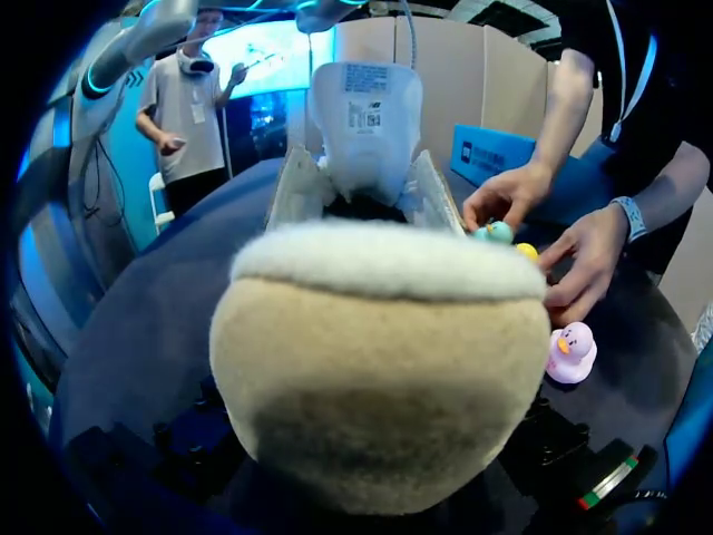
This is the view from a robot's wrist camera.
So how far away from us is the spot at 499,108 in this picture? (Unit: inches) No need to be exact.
It's about 50 inches away.
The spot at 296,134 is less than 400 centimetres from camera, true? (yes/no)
Yes
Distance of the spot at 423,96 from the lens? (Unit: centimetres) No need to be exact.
The depth is 135 centimetres.
